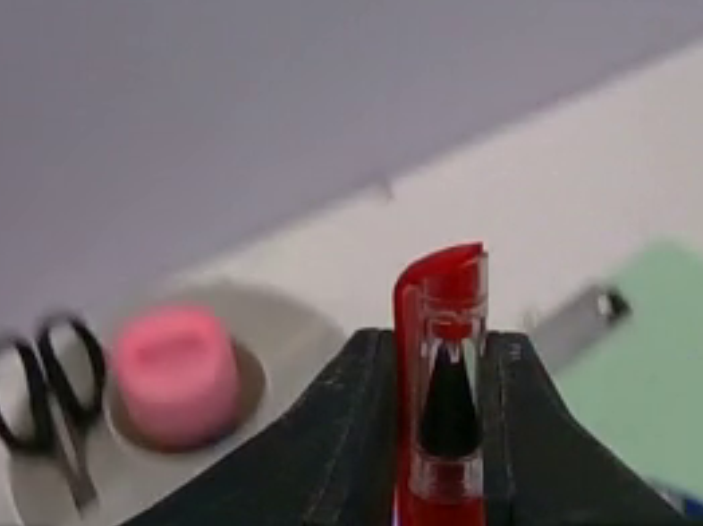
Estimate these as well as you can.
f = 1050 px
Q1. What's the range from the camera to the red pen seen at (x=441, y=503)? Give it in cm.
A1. I'd estimate 13 centimeters.

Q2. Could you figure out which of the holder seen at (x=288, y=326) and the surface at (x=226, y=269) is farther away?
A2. The surface at (x=226, y=269) sits farther back.

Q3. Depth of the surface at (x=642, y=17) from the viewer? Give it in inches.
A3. Looks like 26 inches.

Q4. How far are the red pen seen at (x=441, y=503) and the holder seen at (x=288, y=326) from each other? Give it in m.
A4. 0.33 meters or so.

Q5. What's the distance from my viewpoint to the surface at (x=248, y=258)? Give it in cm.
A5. Maybe 60 centimeters.

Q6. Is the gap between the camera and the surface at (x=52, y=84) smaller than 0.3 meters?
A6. no

